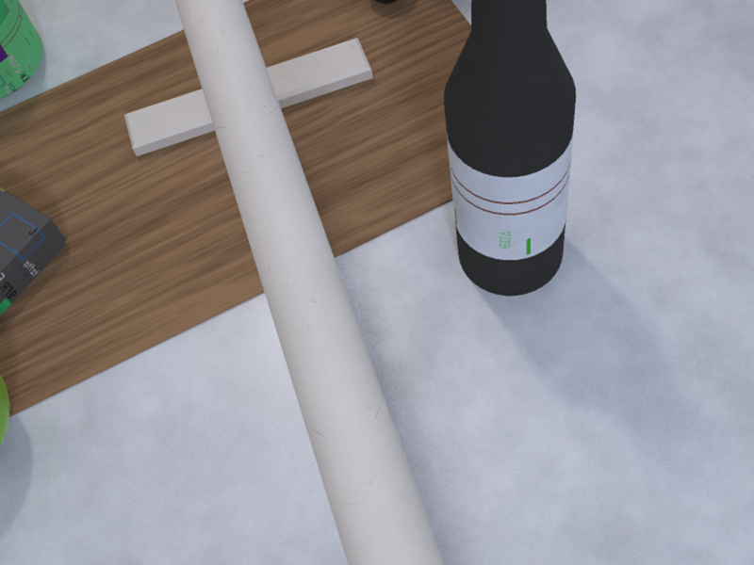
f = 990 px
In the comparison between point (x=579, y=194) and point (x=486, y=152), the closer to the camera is point (x=486, y=152).
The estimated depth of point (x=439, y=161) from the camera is 607 millimetres.
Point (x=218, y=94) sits 317 millimetres from the camera.
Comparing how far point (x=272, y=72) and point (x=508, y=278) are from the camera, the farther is point (x=272, y=72).
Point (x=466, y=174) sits 472 millimetres from the camera.
